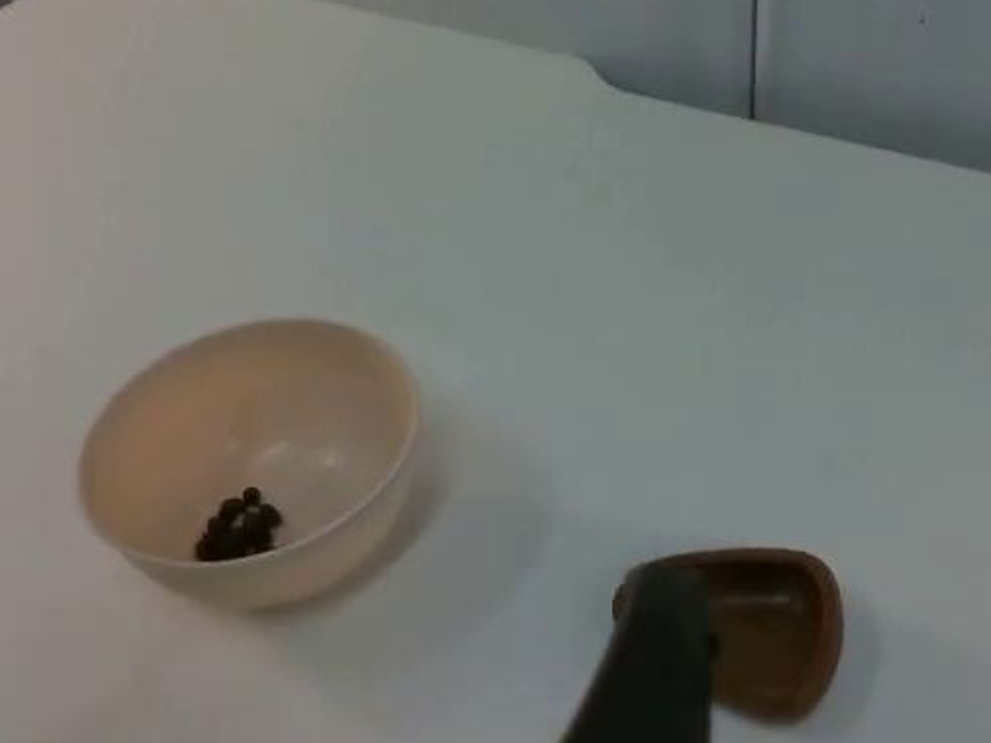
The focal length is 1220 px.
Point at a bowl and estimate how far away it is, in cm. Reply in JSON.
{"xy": [301, 409], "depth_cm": 60.5}
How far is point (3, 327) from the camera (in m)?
0.70
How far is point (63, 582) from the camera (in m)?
0.56
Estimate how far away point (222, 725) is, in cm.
50.3
